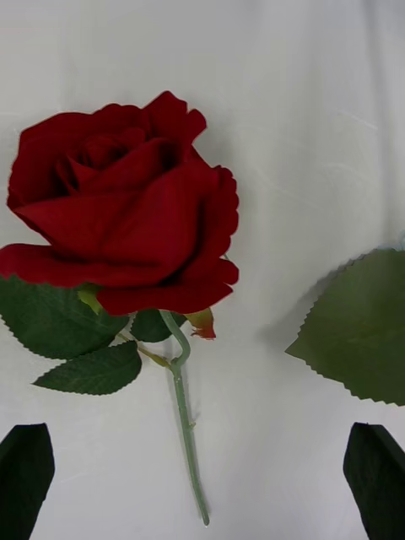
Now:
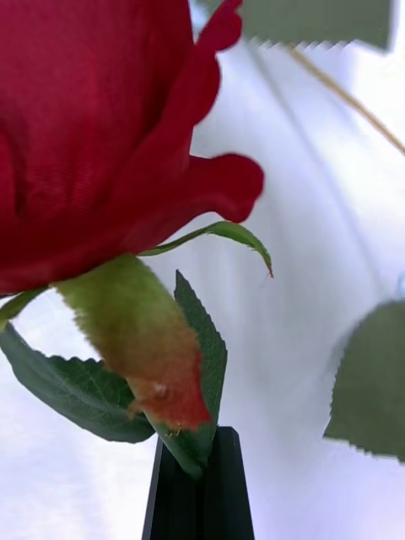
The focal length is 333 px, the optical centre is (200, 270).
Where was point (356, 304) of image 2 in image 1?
[357, 242]
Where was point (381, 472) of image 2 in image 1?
[322, 395]
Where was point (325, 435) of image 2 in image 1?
[287, 350]
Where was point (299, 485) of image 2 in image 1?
[249, 387]
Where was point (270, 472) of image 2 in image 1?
[227, 370]
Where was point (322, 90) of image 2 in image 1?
out of view
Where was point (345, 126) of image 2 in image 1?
out of view
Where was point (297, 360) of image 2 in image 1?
[283, 279]
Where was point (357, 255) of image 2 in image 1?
[377, 193]
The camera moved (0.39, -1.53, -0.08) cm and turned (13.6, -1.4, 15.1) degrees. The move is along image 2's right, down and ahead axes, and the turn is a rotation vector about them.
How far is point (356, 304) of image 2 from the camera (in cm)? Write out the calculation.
In image 1: (357, 242)
Lens distortion: small
With the camera's turn undone = (357, 242) rotated by (-13.6, 1.4, -15.1) degrees = (364, 279)
Disparity in y = 279 - 304 = -25 px
Pixels from centre = 279 - 270 = 9 px
Depth = (focal length × move down - pixels from centre × move ahead) / disparity = (333 × (-1.53) - 9 × (-0.08)) / (-25) = (-509.49 - (-0.72)) / (-25) = -508.77 / (-25) = 20.4 cm
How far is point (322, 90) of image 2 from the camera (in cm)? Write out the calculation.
In image 1: out of view, so can't triangulate
Depth by eye ≈ 17.0 cm
